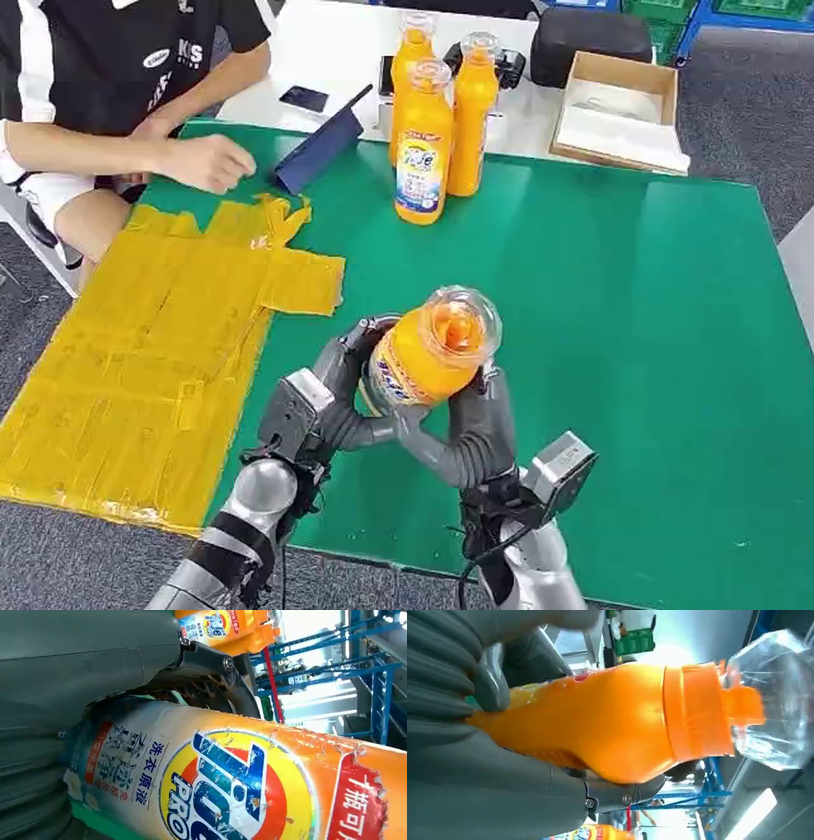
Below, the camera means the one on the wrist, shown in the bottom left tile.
(1) what's the real distance the point at (249, 649) to the point at (263, 641)
A. 3 centimetres B. 2 centimetres
Solution: A
(2) How far does the camera sit from the point at (231, 638)?
A. 82 centimetres B. 41 centimetres C. 161 centimetres
Solution: B
(3) Quick one: depth of the point at (263, 641)?
A. 45 centimetres B. 69 centimetres
Solution: A
(4) distance from camera to the point at (249, 649)?
A. 46 centimetres B. 100 centimetres C. 10 centimetres D. 21 centimetres
Solution: A
